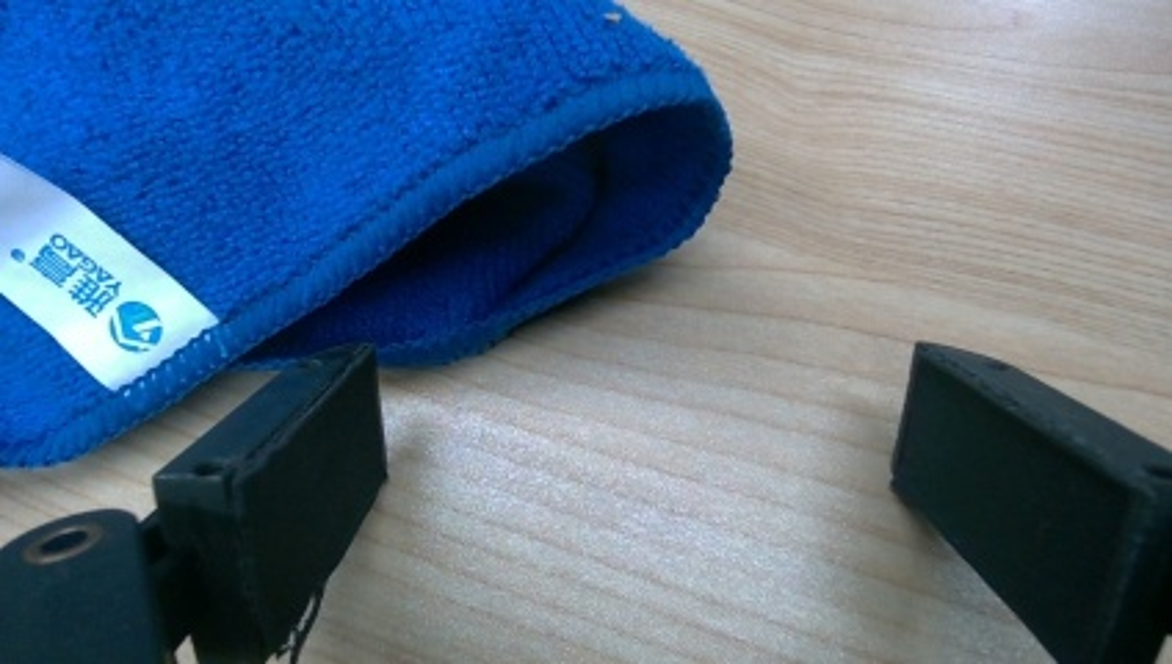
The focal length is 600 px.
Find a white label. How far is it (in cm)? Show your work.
Pixel: (120, 314)
Edge pixels: (36, 322), (114, 233)
Apparent size = √((114 - 36)² + (322 - 233)²) = 118 px
Actual size ≈ 2.0 cm
Depth = focal length × actual size / apparent size = 600 × 2.0 / 118 = 10.2 cm
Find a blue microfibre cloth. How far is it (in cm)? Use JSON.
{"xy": [393, 167], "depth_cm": 8.9}
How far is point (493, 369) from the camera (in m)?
0.109
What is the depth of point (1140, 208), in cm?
12.4
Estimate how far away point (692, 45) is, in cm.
15.0
